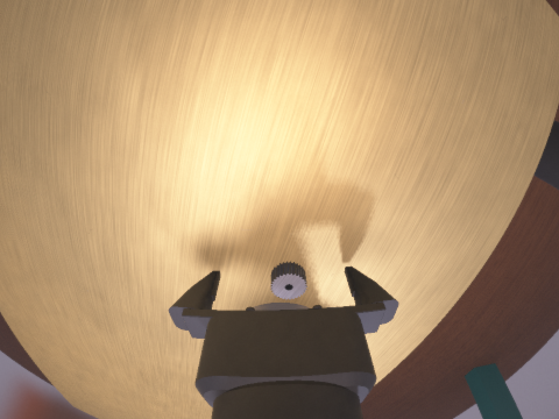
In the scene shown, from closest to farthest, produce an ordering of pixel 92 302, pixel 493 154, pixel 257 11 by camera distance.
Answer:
pixel 257 11
pixel 493 154
pixel 92 302

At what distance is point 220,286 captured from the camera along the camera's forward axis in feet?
0.619

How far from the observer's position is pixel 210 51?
0.117 m

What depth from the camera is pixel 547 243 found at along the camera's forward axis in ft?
3.711

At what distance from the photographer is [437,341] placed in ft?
4.879

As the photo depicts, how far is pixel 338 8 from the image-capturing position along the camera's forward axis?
10.6 centimetres

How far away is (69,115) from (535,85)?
0.334 meters

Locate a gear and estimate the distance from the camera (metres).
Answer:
[288, 276], 0.167 metres

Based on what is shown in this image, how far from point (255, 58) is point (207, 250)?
124mm

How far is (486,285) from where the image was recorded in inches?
49.18

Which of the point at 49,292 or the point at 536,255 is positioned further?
the point at 536,255

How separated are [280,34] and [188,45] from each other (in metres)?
0.049

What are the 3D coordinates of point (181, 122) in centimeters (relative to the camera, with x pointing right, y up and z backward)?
(-5.5, 4.9, -13.4)

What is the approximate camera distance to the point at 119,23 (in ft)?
0.341

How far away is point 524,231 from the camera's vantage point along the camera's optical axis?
1.070m

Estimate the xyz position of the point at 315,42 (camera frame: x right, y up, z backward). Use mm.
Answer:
(18, 86, -116)

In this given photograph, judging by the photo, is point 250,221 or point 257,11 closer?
point 257,11

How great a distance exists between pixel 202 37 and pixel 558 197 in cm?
198.4
